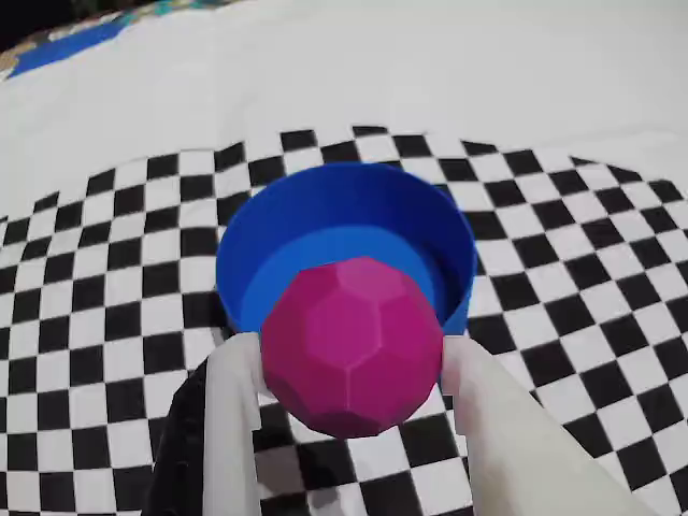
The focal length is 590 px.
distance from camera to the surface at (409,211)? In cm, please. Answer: Roughly 26.7 centimetres.
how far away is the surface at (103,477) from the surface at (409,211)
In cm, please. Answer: Roughly 18.1 centimetres.
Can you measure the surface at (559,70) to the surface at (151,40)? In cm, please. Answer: Roughly 31.6 centimetres.
